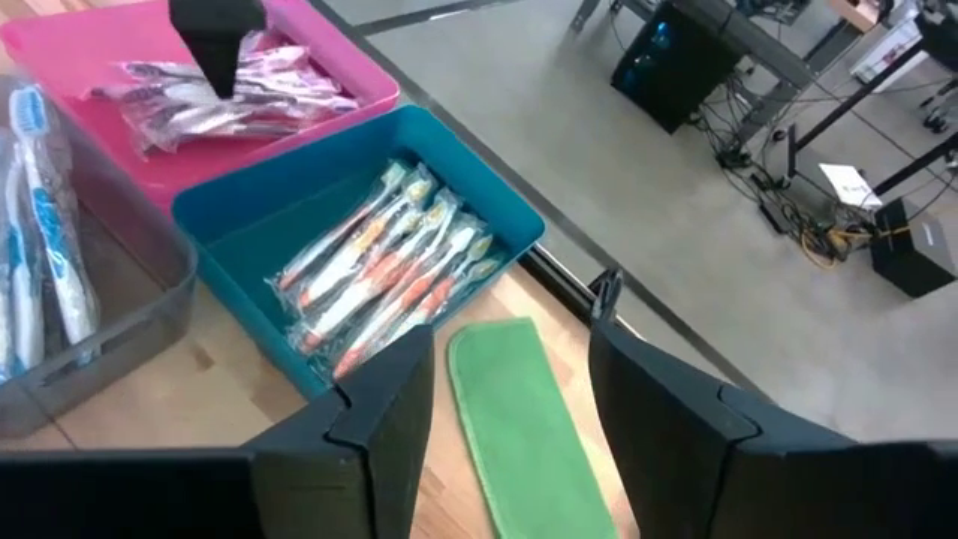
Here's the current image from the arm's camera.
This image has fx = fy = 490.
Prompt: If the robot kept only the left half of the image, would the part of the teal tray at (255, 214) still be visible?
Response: yes

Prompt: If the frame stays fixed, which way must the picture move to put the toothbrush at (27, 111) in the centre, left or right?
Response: right

